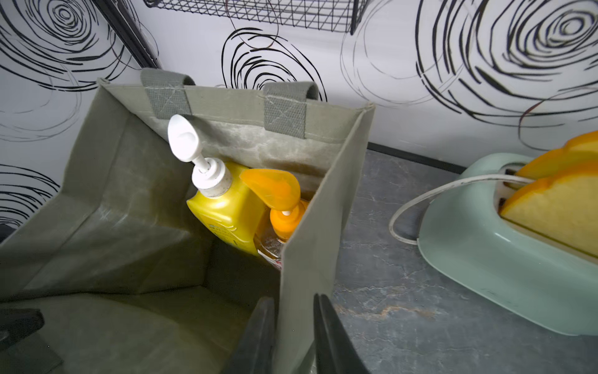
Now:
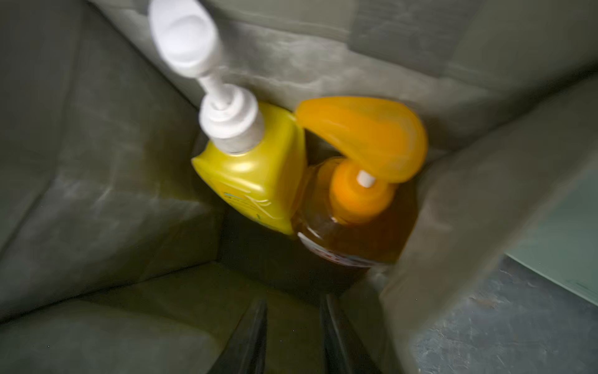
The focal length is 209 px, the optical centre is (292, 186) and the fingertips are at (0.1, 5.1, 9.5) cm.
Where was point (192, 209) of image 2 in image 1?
[182, 236]
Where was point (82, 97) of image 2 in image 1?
[119, 162]
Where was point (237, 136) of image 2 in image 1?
[213, 187]
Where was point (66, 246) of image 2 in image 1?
[93, 249]
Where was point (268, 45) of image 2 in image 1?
[228, 130]
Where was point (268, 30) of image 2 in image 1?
[226, 123]
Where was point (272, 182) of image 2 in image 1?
[237, 214]
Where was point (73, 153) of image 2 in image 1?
[110, 194]
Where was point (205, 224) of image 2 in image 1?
[192, 250]
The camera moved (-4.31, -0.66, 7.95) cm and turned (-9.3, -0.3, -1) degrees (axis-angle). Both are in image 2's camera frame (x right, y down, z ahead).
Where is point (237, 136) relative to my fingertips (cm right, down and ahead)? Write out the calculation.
In image 1: (213, 187)
Lens distortion: small
Without the rotation = (213, 187) rotated by (9.3, 0.3, 1) degrees = (214, 151)
Disparity in x = 214 − 237 = -23 px
Pixels from centre = 214 − 292 = -78 px
Depth = (focal length × move right − pixels from centre × move ahead) ÷ disparity = (209 × (-4.31) − (-78) × 7.95) ÷ (-23) = (-900.79 − (-620.1)) ÷ (-23) = -280.69 ÷ (-23) = 12.2 cm
Right of the camera ≈ -3.2 cm
Down from the camera ≈ -2.7 cm
From the fingertips = (right, down, depth) − fingertips = (-3.2, -2.7, 12.2) − (0.1, 5.1, 9.5) = (-3.3, -7.8, 2.7) cm
Would closing now pinch that exact spot? no
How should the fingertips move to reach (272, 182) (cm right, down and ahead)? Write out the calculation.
In image 1: (237, 214)
Lens distortion: small
Without the rotation = (237, 214) rotated by (9.3, 0.3, 1) degrees = (238, 179)
Disparity in x = 238 − 272 = -34 px
Pixels from centre = 238 − 292 = -54 px
Depth = (focal length × move right − pixels from centre × move ahead) ÷ disparity = (209 × (-4.31) − (-54) × 7.95) ÷ (-34) = (-900.79 − (-429.3)) ÷ (-34) = -471.49 ÷ (-34) = 13.9 cm
Right of the camera = (x − centre x) × depth ÷ focal length = (272 − 292) × 13.9 ÷ 209 = -1.3 cm
Down from the camera = (y − centre y) × depth ÷ focal length = (182 − 186) × 13.9 ÷ 209 = -0.3 cm
From the fingertips = (right, down, depth) − fingertips = (-1.3, -0.3, 13.9) − (0.1, 5.1, 9.5) = (-1.4, -5.4, 4.4) cm
Would closing now pinch that exact spot? no
